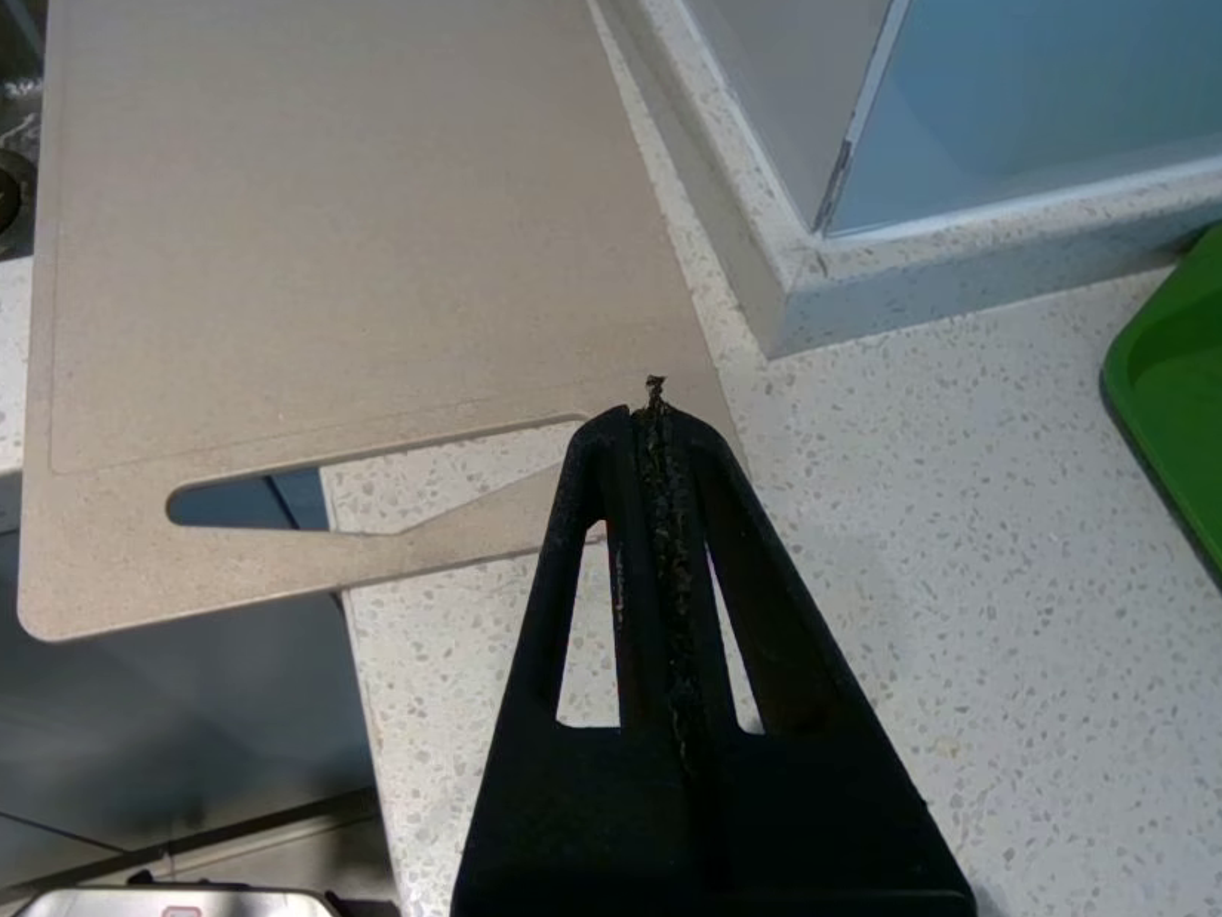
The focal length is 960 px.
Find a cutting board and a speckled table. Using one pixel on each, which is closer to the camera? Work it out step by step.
Cutting board: at (311, 218), depth: about 37.7 cm
Speckled table: at (935, 645), depth: about 30.1 cm
Compare the depths: 30.1 < 37.7
Closer: speckled table
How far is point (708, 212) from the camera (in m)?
0.36
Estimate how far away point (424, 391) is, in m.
0.34
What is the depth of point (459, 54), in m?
0.41
